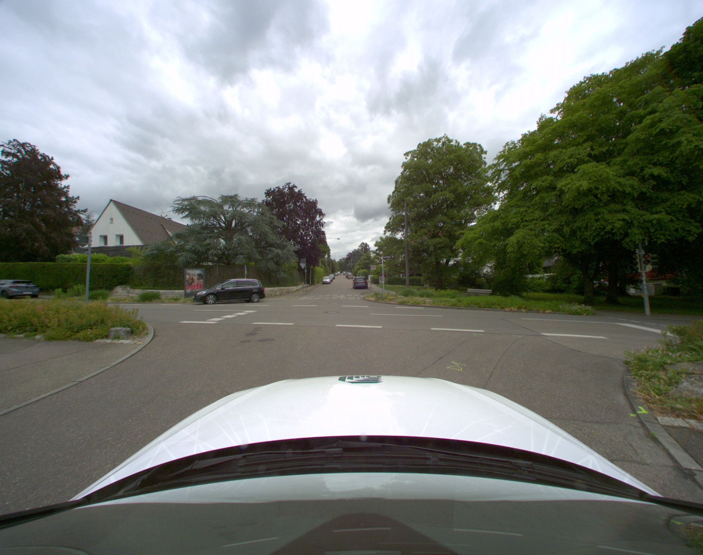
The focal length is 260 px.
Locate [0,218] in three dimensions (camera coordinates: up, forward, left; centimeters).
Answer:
(737, 3403, 4599)

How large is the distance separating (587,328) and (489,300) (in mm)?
5636

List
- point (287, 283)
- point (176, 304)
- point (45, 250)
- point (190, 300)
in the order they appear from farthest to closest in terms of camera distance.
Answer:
point (45, 250), point (287, 283), point (190, 300), point (176, 304)

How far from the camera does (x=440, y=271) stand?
27.9 m

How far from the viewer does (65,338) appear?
23.2 feet

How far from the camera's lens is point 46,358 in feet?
17.4

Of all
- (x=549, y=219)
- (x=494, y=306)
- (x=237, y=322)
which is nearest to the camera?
(x=237, y=322)

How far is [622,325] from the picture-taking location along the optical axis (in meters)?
8.98

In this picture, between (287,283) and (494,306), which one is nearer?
(494,306)

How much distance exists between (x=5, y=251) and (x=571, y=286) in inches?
2826

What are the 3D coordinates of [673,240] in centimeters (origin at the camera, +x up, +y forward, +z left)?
(191, 1452, -1748)

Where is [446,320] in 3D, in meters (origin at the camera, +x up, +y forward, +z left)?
(-1.60, 9.64, -3.29)

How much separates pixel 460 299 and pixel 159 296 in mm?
20508

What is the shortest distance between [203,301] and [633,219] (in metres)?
23.5

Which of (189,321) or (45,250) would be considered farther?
(45,250)

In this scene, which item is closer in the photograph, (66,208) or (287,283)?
(287,283)

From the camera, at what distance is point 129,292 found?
2170 cm

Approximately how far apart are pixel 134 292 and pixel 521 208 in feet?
97.1

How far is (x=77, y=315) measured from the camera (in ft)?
24.3

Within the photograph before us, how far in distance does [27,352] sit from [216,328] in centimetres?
376

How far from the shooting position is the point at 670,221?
40.1 feet

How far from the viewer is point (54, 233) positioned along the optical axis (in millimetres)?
37506

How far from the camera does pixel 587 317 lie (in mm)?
11201
